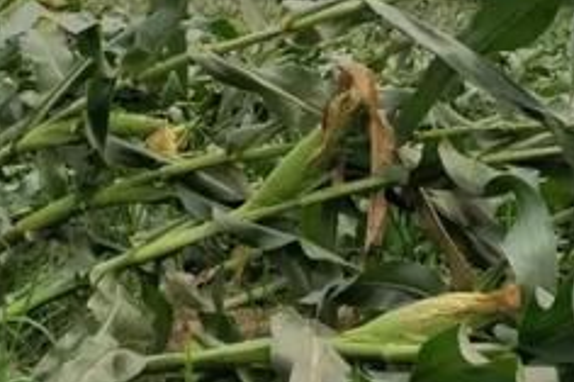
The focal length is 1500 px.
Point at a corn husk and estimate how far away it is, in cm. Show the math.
Pixel: (434, 317)
Edges: (339, 339), (521, 295)
Span in the image = √((521 − 339)² + (339 − 295)²) = 187 px
Physical span ≈ 22.2 cm
Depth = focal length × physical span ÷ span in the image = 1500 × 22.2 ÷ 187 = 178.1 cm
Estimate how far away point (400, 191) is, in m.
2.069
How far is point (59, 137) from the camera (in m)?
2.314
